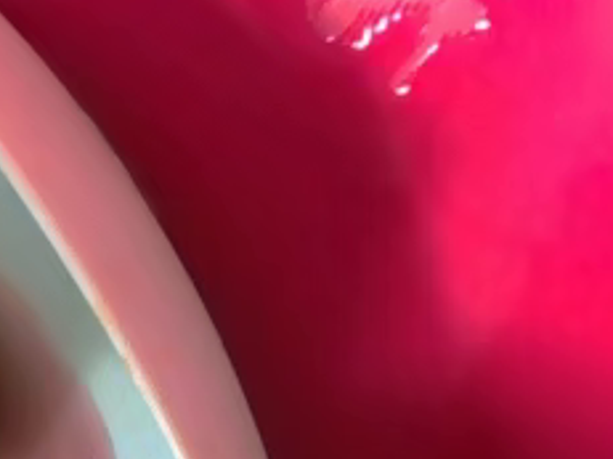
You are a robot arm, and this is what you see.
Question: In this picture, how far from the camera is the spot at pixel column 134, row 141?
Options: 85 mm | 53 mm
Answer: 85 mm

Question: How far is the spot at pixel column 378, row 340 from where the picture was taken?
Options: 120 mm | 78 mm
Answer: 78 mm

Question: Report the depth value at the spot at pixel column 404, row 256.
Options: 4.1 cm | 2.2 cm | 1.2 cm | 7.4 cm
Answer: 7.4 cm

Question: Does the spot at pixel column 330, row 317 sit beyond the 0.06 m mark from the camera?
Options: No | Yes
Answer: Yes

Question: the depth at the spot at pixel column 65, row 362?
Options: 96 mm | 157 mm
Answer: 96 mm

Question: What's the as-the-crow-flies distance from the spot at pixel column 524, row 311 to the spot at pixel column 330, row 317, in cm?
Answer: 1.8 cm

